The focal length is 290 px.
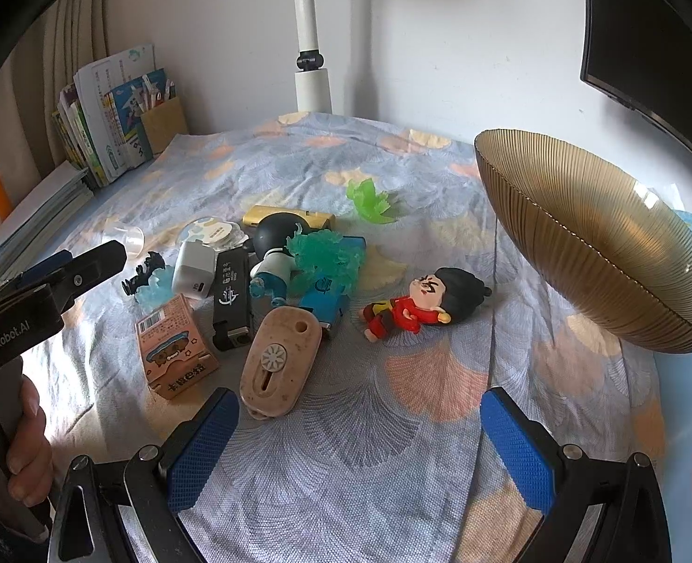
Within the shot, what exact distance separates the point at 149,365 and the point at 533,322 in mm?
224

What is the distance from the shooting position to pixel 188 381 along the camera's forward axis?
13.3cm

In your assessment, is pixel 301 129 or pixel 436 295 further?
pixel 301 129

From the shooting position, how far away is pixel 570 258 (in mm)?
102

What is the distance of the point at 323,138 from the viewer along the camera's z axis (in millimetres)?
338

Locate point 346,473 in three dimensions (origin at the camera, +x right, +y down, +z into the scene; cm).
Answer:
(-0.1, 8.2, 10.4)

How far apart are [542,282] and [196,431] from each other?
0.708 feet

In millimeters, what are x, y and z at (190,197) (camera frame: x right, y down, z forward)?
(-187, -104, 302)

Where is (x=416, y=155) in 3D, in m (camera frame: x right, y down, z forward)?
(0.085, -0.156, 0.323)

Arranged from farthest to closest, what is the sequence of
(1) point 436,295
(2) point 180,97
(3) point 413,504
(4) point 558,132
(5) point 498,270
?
(2) point 180,97 > (4) point 558,132 > (5) point 498,270 > (1) point 436,295 > (3) point 413,504

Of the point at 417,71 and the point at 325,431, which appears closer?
the point at 325,431

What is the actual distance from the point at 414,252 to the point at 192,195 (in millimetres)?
270

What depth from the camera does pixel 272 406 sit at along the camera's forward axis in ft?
0.40

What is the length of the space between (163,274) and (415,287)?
0.17 m

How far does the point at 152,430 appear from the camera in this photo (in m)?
0.12

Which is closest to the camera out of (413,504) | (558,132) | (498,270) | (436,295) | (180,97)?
(413,504)

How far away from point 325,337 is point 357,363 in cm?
2.3

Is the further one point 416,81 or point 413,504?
point 416,81

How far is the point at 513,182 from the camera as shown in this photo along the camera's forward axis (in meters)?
0.23

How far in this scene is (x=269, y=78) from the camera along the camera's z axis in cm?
40.2

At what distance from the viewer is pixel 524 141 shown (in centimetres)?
22.5

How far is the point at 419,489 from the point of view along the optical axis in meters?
0.10

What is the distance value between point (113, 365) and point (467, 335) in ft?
0.76
